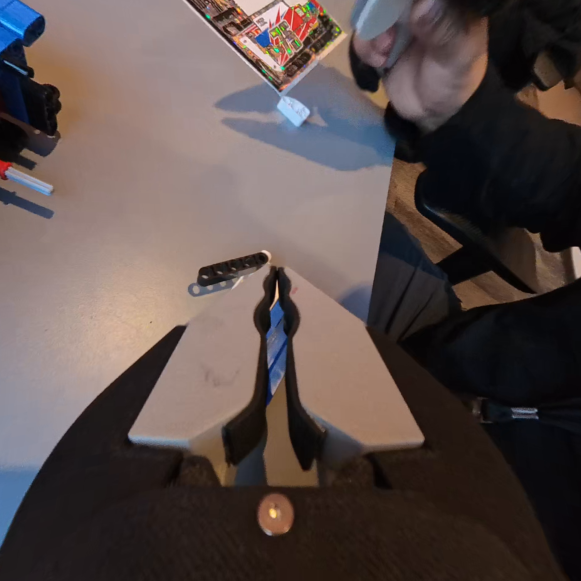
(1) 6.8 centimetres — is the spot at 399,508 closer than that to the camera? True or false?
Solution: True
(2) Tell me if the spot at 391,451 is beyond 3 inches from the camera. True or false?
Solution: False
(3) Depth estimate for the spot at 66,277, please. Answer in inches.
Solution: Approximately 5.3 inches
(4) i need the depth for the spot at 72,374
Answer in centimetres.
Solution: Approximately 12.4 centimetres
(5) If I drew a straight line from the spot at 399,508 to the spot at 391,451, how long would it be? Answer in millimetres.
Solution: Approximately 13 millimetres
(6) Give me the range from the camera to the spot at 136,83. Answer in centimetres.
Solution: Approximately 18.4 centimetres
